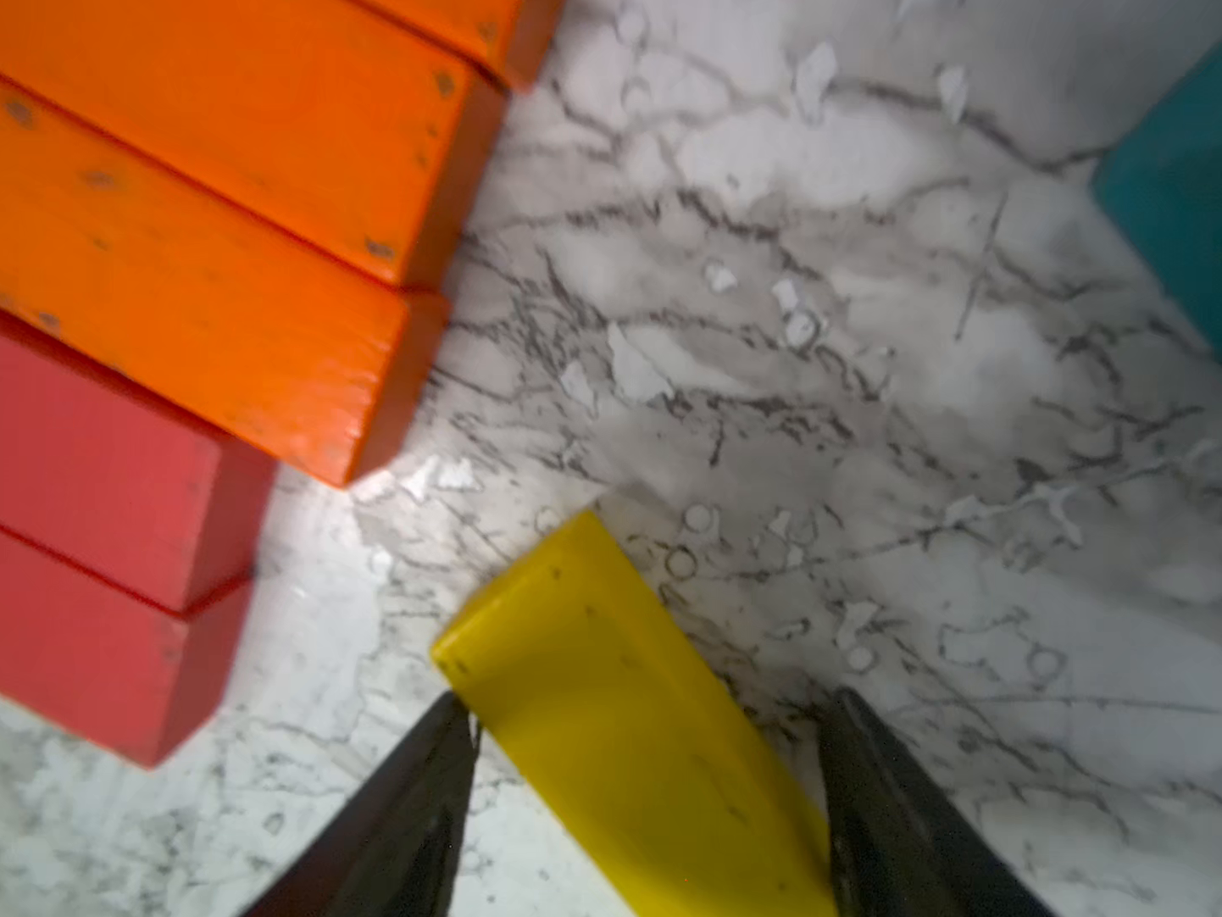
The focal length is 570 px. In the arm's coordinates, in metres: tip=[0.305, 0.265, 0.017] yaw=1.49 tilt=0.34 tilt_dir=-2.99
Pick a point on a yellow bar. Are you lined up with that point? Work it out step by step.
Yellow bar: pixel (630, 724)
Where the gripper would land: (654, 734)
Gap right in the picture ≈ -0.003 m
Gap up in the picture ≈ 0.009 m
Picture right, in the arm's axes = (cos(yaw), sin(yaw)) = (cos(1.49), sin(1.49)) = (0.081, 0.997)
Picture up, in the arm's axes = (-sin(yaw), cos(yaw)) = (-0.997, 0.081)
Move = gap right · picture right + gap up · picture up = -0.003 · (0.081, 0.997) + 0.009 · (-0.997, 0.081) = (-0.009, -0.002) m
Target = tip + move = (0.305, 0.265) + (-0.009, -0.002) = (0.296, 0.263) m
Length of the move = √((-0.009)² + (-0.002)²) = 0.009 m
Lined up (within 0.02 m)? 0.009 < 0.02, so yes
